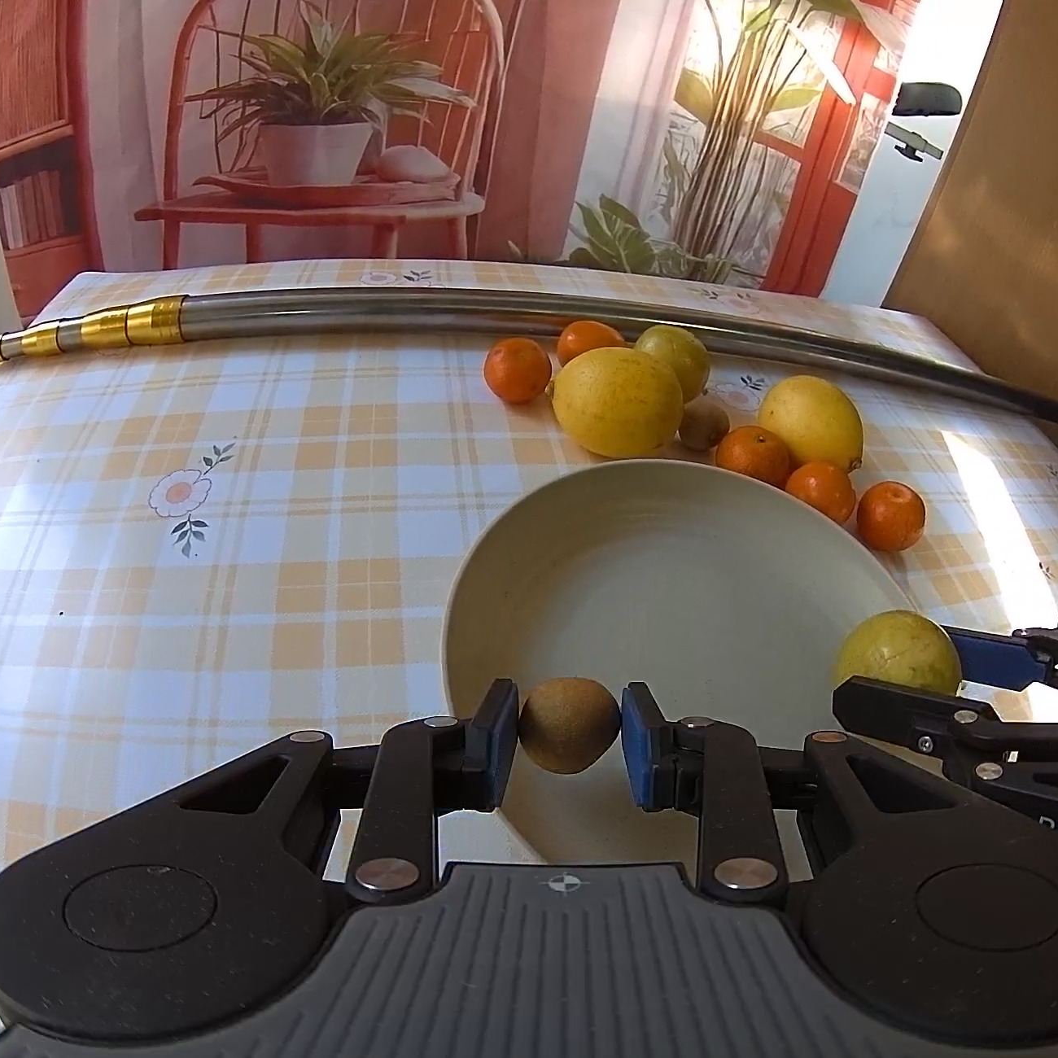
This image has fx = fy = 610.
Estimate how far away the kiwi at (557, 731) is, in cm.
15.0
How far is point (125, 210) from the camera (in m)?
0.545
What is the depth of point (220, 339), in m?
0.317
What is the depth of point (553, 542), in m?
0.238
